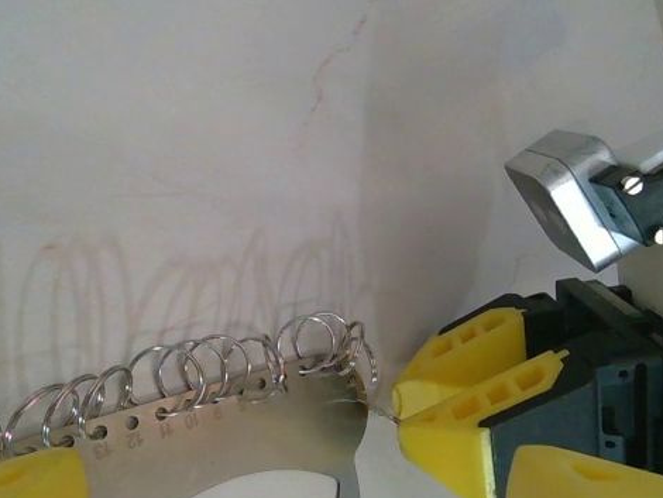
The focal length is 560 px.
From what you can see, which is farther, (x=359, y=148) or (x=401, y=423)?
(x=359, y=148)

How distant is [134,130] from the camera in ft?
0.623

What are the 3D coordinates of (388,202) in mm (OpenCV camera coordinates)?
(27, -22, 272)

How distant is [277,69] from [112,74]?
7.7 centimetres

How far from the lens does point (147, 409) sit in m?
0.169

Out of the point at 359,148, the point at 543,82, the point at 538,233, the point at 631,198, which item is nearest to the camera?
the point at 631,198

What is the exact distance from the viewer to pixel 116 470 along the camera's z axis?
15.8cm

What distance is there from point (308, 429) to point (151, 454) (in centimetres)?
6.3

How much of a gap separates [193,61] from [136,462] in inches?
5.80

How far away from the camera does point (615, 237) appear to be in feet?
0.602

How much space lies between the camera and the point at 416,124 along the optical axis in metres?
0.302

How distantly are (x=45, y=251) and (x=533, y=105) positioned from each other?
34.5cm

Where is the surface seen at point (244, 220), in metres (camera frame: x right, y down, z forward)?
(-0.034, -0.011, 0.213)

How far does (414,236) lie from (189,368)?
138 mm

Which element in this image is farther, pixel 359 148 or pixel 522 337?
pixel 359 148

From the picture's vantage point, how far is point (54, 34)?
0.179m

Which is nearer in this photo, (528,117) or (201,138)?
(201,138)

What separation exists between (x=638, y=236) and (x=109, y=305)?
0.165m

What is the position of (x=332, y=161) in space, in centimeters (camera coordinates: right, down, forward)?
(0.0, -3.9, 25.2)

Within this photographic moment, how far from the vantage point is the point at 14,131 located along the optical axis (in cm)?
16.3

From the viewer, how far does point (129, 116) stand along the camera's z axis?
0.190 metres

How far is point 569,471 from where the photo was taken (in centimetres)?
8.0

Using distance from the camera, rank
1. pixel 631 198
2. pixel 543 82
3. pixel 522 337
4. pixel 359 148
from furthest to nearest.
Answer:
pixel 543 82 → pixel 359 148 → pixel 522 337 → pixel 631 198
